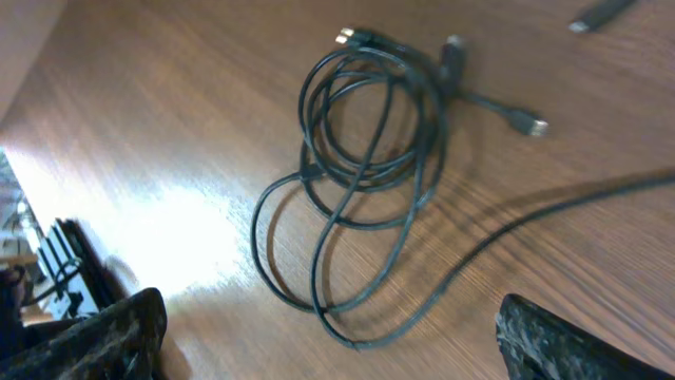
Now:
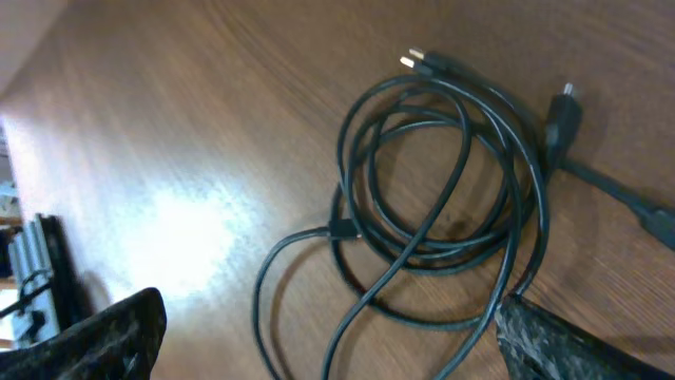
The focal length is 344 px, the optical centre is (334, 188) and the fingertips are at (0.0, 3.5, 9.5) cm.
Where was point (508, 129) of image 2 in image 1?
[417, 75]
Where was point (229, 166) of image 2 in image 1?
[216, 146]
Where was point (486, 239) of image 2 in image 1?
[410, 154]
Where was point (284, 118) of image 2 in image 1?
[255, 101]
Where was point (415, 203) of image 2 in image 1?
[362, 142]
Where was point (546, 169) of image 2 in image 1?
[443, 97]
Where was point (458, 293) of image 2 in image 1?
[398, 199]
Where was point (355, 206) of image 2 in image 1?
[318, 153]
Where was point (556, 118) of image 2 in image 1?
[445, 60]
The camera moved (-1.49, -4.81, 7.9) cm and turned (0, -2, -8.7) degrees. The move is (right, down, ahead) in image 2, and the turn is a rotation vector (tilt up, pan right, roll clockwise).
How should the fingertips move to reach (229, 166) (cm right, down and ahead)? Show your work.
In image 1: (216, 146)
Lens distortion: small
Corrected for the turn = (216, 146) rotated by (0, 2, 8.7) degrees = (237, 130)
Parallax in y = 130 - 166 = -36 px
Pixels from centre = 130 - 188 = -58 px
Depth = (focal length * move down - pixels from centre * move ahead) / parallax = (344 * (-4.81) - (-58) * 7.9) / (-36) = (-1654.64 - (-458.2)) / (-36) = -1196.44 / (-36) = 33.2 cm
Right of the camera = (x - centre x) * depth / focal length = (229 - 334) * 33.2 / 344 = -10.1 cm
Down from the camera = (y - centre y) * depth / focal length = (166 - 188) * 33.2 / 344 = -2.1 cm
From the fingertips = (right, down, depth) - fingertips = (-10.1, -2.1, 33.2) - (0.0, 3.5, 9.5) = (-10.1, -5.6, 23.7) cm
Would the fingertips close on that exact spot? no
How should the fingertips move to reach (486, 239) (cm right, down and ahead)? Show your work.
In image 1: (410, 154)
Lens distortion: small
Corrected for the turn = (410, 154) rotated by (0, 2, 8.7) degrees = (427, 167)
Parallax in y = 167 - 239 = -72 px
Pixels from centre = 167 - 188 = -21 px
Depth = (focal length * move down - pixels from centre * move ahead) / parallax = (344 * (-4.81) - (-21) * 7.9) / (-72) = (-1654.64 - (-165.9)) / (-72) = -1488.74 / (-72) = 20.7 cm
Right of the camera = (x - centre x) * depth / focal length = (486 - 334) * 20.7 / 344 = 9.1 cm
Down from the camera = (y - centre y) * depth / focal length = (239 - 188) * 20.7 / 344 = 3.1 cm
From the fingertips = (right, down, depth) - fingertips = (9.1, 3.1, 20.7) - (0.0, 3.5, 9.5) = (9.1, -0.4, 11.2) cm
Would the fingertips close on that exact spot? no
